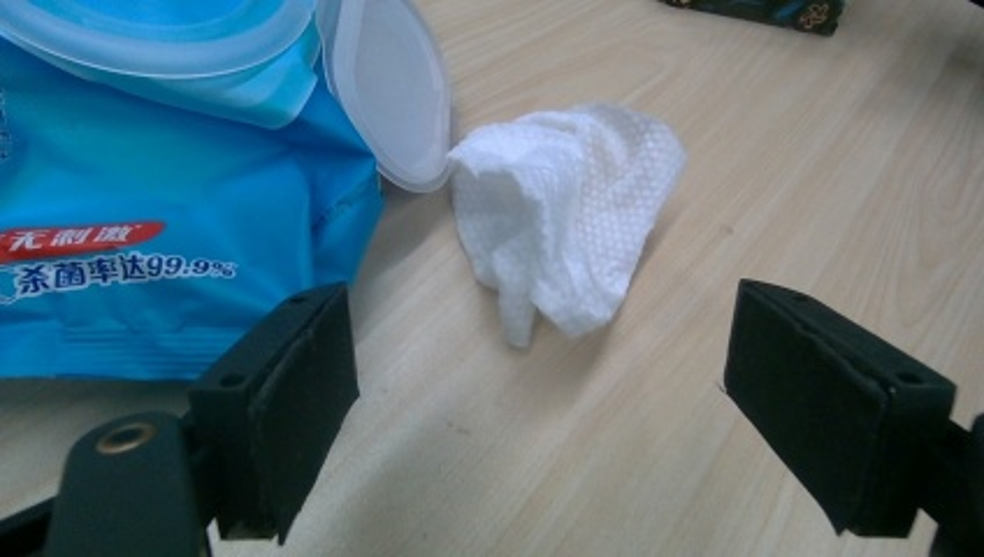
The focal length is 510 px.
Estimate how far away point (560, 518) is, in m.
0.149
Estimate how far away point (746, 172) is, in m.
0.245
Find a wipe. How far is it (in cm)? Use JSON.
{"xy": [562, 175], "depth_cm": 16.4}
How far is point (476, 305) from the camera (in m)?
0.181
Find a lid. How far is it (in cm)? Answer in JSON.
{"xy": [384, 63], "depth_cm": 17.5}
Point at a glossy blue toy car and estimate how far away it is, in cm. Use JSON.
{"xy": [808, 22], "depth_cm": 32.6}
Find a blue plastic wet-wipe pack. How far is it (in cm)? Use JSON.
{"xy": [182, 214], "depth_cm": 13.1}
